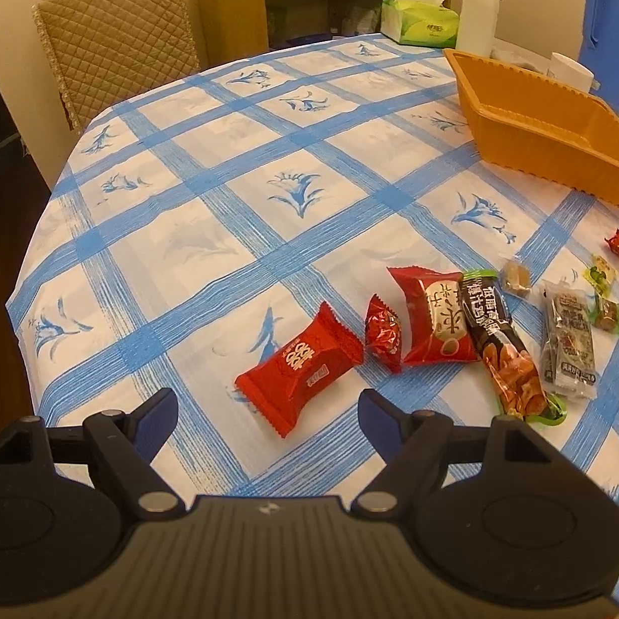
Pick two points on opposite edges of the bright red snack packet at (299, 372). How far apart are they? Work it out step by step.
Actual span ≈ 6.5 cm
Opposite edges: (258, 409), (349, 329)
Span in the image = sqrt((349 - 258)^2 + (409 - 329)^2) = 121 px
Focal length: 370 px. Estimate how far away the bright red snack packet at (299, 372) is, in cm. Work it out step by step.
Distance from the camera = focal length * actual span / span in the image = 370 * 6.5 / 121 = 19.9 cm
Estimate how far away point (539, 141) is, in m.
0.260
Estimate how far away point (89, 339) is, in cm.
23.8
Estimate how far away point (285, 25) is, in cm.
117.8
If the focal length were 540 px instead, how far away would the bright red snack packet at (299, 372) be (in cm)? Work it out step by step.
Distance from the camera = focal length * actual span / span in the image = 540 * 6.5 / 121 = 29.0 cm
